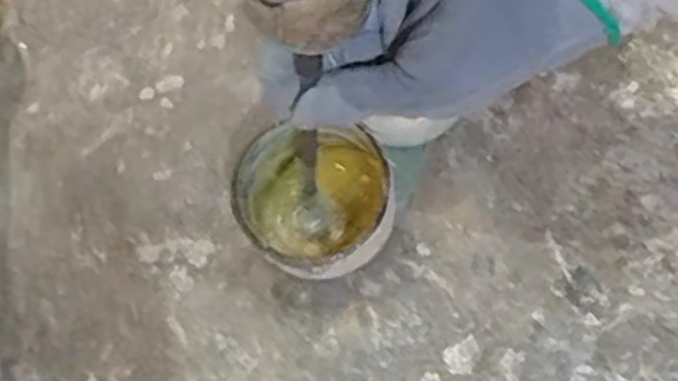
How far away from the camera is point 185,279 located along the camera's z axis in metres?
0.47

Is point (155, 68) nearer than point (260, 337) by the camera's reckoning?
No

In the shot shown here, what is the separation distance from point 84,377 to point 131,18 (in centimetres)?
21.3

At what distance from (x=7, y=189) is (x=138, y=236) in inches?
3.27

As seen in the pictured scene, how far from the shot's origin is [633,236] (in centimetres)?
44.5

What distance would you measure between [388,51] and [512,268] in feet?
0.56

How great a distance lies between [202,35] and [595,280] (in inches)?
10.95

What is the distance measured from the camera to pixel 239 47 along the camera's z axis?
1.642ft

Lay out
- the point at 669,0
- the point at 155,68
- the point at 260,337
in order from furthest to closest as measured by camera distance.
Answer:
1. the point at 155,68
2. the point at 260,337
3. the point at 669,0

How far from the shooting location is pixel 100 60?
0.51 meters

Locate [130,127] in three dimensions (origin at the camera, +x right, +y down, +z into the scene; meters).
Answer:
(-0.122, -0.039, 0.493)

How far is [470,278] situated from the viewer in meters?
0.45

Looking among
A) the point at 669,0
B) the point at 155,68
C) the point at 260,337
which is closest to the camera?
the point at 669,0

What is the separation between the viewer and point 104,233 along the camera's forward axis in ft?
1.57

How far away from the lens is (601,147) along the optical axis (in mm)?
460

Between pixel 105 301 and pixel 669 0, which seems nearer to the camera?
pixel 669 0

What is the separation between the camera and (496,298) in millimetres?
447

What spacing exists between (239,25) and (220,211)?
11.9 centimetres

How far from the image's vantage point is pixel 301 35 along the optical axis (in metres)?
0.27

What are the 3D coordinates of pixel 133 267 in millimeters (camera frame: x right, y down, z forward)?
(-113, 41, 473)

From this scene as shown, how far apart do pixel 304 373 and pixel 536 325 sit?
0.13 metres

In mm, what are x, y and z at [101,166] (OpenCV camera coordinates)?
(-136, -16, 489)

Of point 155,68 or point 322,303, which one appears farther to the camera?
point 155,68
